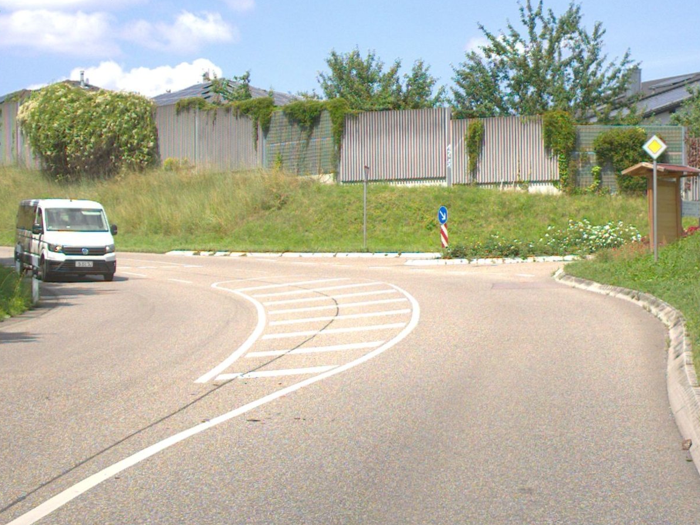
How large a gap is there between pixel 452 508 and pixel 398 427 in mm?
4579

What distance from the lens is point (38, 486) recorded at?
11.6 m

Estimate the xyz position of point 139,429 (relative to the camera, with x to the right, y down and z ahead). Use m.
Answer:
(-1.57, 1.24, 15.07)

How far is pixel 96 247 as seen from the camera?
56.9 m

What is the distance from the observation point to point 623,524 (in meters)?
10.5

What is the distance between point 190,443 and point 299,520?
12.4 feet

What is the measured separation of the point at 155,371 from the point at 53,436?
6.44m

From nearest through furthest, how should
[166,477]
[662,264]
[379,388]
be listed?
[166,477]
[379,388]
[662,264]

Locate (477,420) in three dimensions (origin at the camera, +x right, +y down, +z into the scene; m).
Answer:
(1.02, 1.26, 16.09)

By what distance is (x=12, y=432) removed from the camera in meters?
14.7

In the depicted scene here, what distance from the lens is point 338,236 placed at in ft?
260

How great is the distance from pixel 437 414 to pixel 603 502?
524cm

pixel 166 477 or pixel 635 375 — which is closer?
pixel 166 477

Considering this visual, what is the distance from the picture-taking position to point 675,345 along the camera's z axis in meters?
25.6

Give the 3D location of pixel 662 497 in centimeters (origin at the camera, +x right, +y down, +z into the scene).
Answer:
(182, 136, 1167)

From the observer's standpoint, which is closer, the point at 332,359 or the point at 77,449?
the point at 77,449

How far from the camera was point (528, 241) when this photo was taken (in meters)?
65.6

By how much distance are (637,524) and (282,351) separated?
14220mm

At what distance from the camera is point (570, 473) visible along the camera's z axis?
12868mm

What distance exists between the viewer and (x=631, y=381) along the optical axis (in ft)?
66.4

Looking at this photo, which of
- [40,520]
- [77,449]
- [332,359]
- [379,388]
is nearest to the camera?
[40,520]

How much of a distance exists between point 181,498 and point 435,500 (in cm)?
143

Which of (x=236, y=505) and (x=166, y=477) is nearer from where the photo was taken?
(x=236, y=505)
